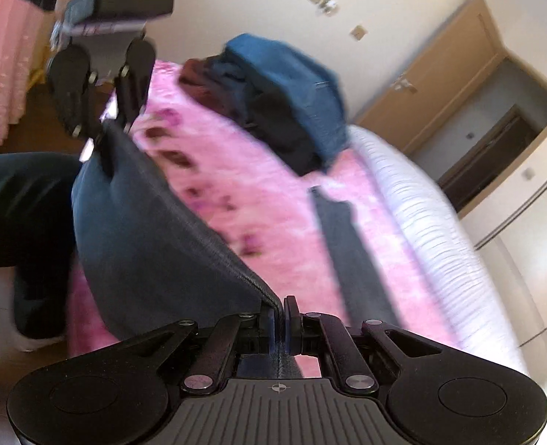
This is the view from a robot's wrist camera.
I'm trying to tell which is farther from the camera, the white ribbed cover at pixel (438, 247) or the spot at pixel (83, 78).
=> The white ribbed cover at pixel (438, 247).
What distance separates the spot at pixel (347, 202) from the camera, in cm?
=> 62.8 cm.
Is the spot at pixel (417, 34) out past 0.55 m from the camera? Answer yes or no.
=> Yes.
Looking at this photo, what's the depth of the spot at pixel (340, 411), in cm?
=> 4.2 cm.
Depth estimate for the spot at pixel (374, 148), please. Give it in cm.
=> 89.0 cm.
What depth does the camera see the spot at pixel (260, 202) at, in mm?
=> 409 mm.
